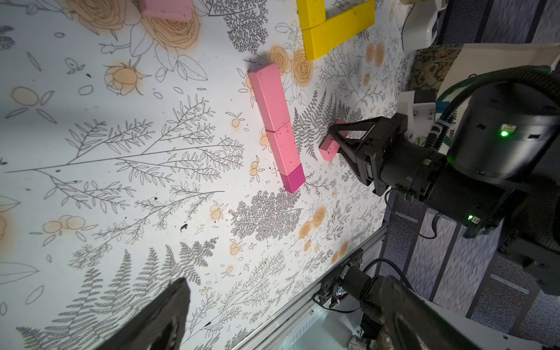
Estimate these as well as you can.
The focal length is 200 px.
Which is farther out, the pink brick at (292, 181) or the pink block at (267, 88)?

Farther: the pink brick

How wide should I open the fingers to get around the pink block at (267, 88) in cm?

Around 3.1 cm, I'd say.

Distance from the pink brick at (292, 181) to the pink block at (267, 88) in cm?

About 11.6 cm, straight-line.

